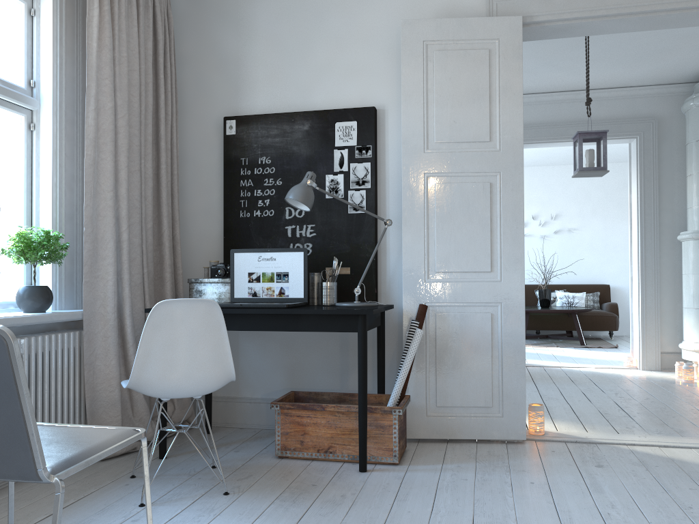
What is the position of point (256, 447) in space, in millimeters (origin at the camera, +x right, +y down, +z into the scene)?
(-502, 938, 3259)

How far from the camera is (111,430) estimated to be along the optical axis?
175 cm

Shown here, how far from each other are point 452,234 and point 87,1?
2.19 meters

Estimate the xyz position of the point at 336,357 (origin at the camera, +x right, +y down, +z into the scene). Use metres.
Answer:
(-0.08, 0.51, 3.61)

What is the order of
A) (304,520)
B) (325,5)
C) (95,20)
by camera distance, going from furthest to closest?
(325,5) > (95,20) > (304,520)

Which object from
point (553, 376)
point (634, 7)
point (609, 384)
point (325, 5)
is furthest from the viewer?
point (553, 376)

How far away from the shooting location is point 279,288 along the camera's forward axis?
329 cm

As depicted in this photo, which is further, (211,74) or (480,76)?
(211,74)

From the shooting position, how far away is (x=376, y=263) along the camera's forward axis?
352 cm

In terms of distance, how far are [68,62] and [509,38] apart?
2.35 meters

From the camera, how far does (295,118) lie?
362 centimetres

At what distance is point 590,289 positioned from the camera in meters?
9.66

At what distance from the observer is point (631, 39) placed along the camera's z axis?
4825 mm

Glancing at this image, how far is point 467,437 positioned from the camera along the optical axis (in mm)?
3314

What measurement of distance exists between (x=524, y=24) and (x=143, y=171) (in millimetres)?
2284

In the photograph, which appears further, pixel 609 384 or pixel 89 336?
pixel 609 384

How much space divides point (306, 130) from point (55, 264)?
1570 mm

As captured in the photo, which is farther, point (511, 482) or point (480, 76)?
point (480, 76)

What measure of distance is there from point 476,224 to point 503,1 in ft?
4.15

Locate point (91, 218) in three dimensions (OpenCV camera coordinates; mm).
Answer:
(-1266, -268, 2975)

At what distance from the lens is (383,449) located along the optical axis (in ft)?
9.61

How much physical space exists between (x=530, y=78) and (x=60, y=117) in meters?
4.31

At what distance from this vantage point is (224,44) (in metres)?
3.79
